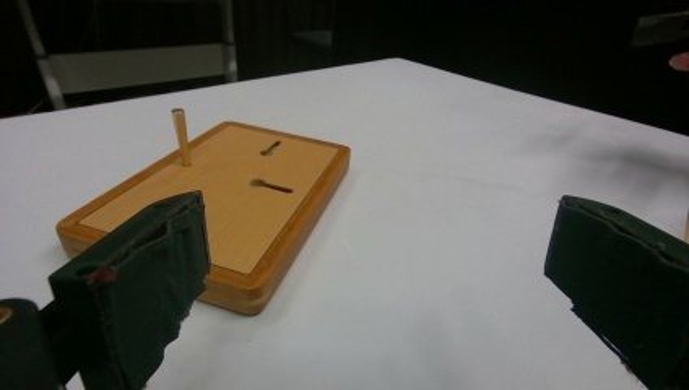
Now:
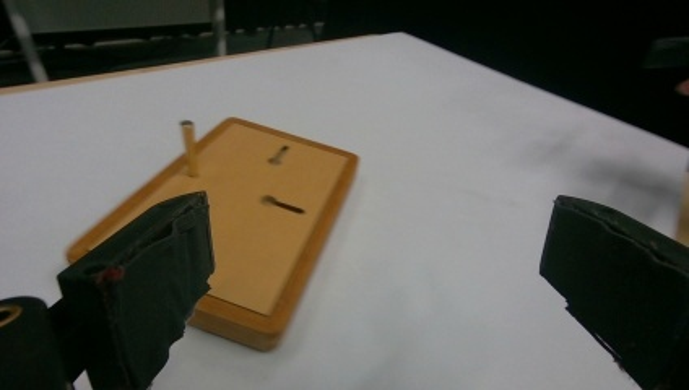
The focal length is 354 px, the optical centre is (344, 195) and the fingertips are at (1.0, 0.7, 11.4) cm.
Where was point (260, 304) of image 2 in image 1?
[243, 266]
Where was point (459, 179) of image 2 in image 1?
[454, 168]
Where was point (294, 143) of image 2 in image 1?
[287, 139]
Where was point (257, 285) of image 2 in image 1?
[241, 250]
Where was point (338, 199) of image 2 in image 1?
[328, 181]
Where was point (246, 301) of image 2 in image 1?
[228, 263]
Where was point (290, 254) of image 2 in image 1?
[276, 225]
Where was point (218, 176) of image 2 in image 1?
[210, 164]
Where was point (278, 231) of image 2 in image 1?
[266, 207]
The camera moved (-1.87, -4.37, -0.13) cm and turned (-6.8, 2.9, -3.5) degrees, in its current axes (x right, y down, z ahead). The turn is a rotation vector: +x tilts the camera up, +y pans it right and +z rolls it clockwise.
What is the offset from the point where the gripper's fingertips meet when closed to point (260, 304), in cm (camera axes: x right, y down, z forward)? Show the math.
Same point in image 1: (243, 266)
Lens distortion: small
Corrected for the turn = (243, 266) rotated by (6.8, -2.9, 3.5) degrees = (222, 217)
Parallax in y = 217 - 304 = -87 px
Pixels from centre = 217 - 195 = 22 px
Depth = (focal length * move down - pixels from centre * move ahead) / parallax = (354 * (-4.37) - 22 * (-0.13)) / (-87) = (-1546.98 - (-2.86)) / (-87) = -1544.12 / (-87) = 17.7 cm
Right of the camera = (x - centre x) * depth / focal length = (260 - 344) * 17.7 / 354 = -4.2 cm
Down from the camera = (y - centre y) * depth / focal length = (304 - 195) * 17.7 / 354 = 5.5 cm
From the fingertips = (right, down, depth) - fingertips = (-4.2, 5.5, 17.7) - (1.0, 0.7, 11.4) = (-5.2, 4.8, 6.3) cm
Would closing now pinch that exact spot? no
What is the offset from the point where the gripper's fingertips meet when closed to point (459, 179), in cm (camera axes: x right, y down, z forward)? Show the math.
Same point in image 1: (454, 168)
Lens distortion: small
Corrected for the turn = (454, 168) rotated by (6.8, -2.9, 3.5) degrees = (439, 132)
Parallax in y = 132 - 179 = -47 px
Pixels from centre = 132 - 195 = -63 px
Depth = (focal length * move down - pixels from centre * move ahead) / parallax = (354 * (-4.37) - (-63) * (-0.13)) / (-47) = (-1546.98 - 8.19) / (-47) = -1555.17 / (-47) = 33.1 cm
Right of the camera = (x - centre x) * depth / focal length = (459 - 344) * 33.1 / 354 = 10.8 cm
Down from the camera = (y - centre y) * depth / focal length = (179 - 195) * 33.1 / 354 = -1.5 cm
From the fingertips = (right, down, depth) - fingertips = (10.8, -1.5, 33.1) - (1.0, 0.7, 11.4) = (9.8, -2.2, 21.7) cm
Would closing now pinch that exact spot? no
